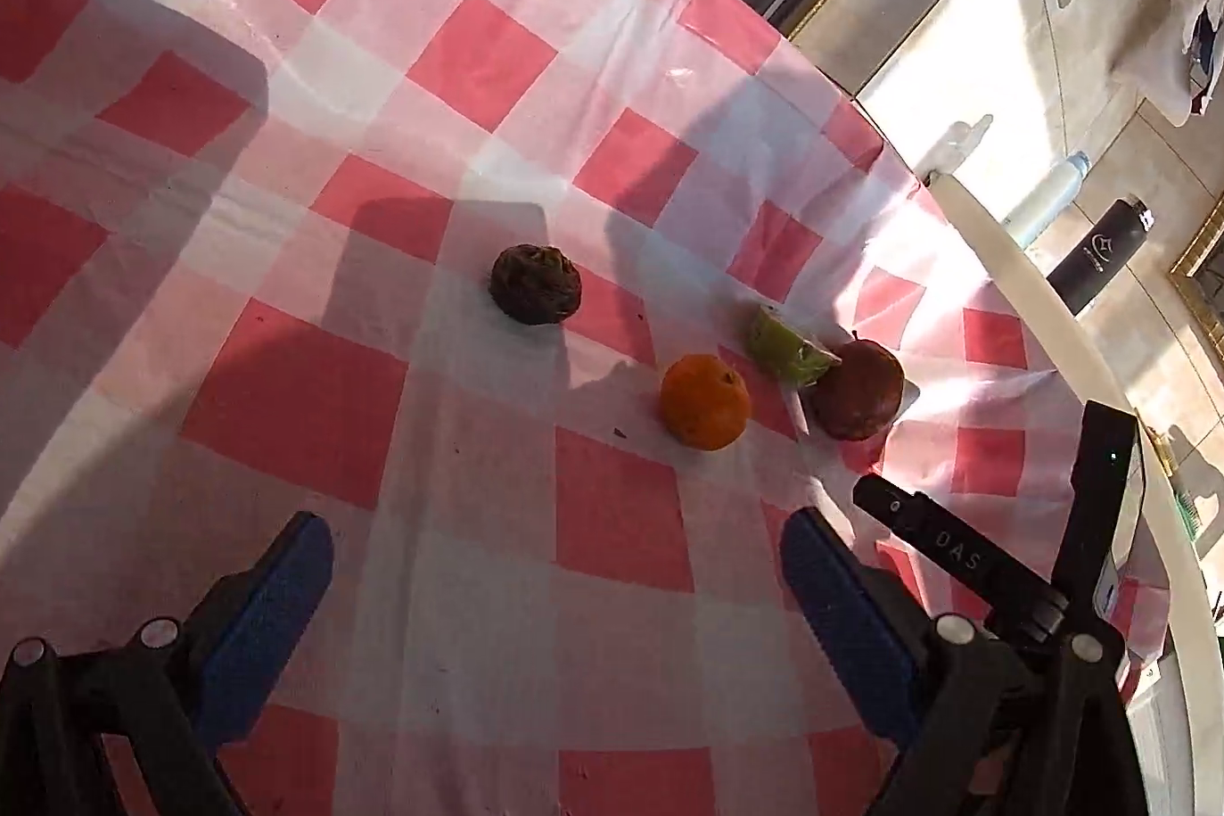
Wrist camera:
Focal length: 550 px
need width of the small orange seen at (702, 393)
Report lengths in centimetres.
Answer: 4 cm
need width of the shrivelled fruit seen at (533, 281)
Report lengths in centimetres.
Answer: 4 cm
Tell me the distance from the viewpoint to the small orange seen at (702, 393). Report lengths in centimetres.
Answer: 22 cm
